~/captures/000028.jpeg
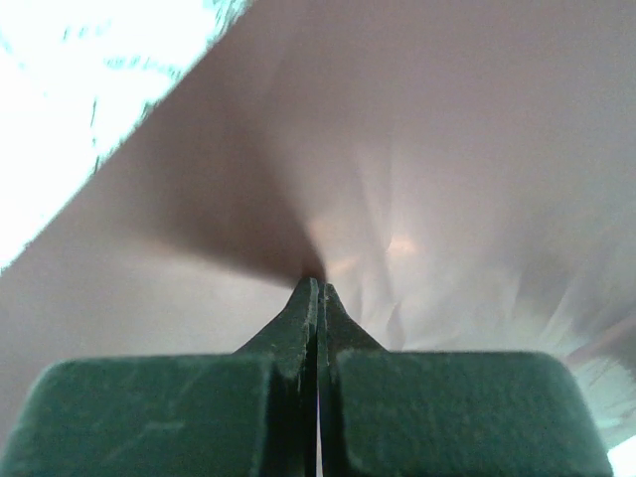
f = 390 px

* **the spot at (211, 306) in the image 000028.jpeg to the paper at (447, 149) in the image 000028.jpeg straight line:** 0.100 meters
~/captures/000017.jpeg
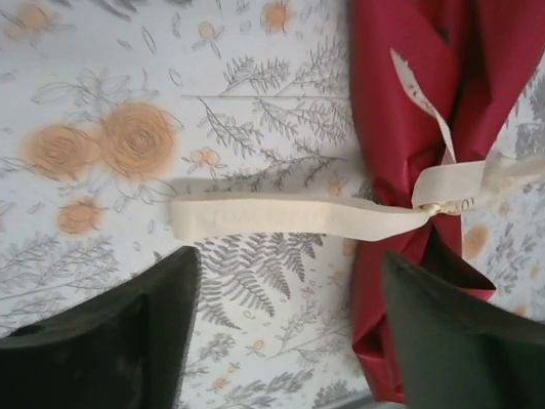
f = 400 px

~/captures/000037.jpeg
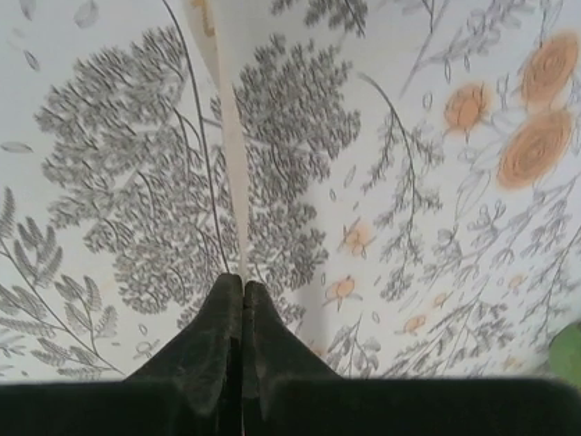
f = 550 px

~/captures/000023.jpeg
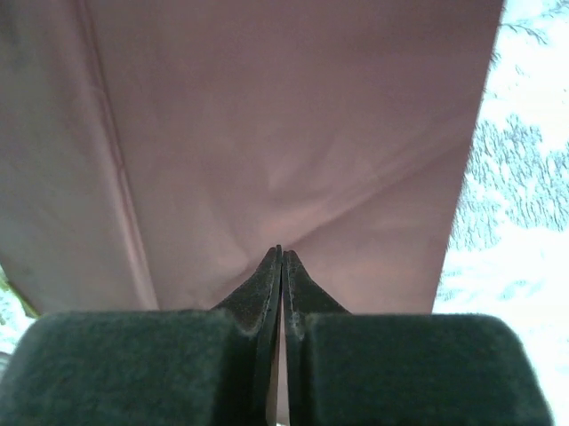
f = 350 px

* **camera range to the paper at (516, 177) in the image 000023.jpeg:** 0.189 meters
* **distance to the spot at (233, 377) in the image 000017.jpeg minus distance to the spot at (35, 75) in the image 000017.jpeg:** 0.115 meters
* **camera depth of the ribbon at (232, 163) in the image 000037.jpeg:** 0.181 meters
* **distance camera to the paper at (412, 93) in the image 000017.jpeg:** 0.266 meters
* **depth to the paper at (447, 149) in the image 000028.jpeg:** 0.130 meters
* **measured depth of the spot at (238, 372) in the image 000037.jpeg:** 0.085 meters
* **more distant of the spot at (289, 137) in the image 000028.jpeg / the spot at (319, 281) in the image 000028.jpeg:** the spot at (319, 281) in the image 000028.jpeg
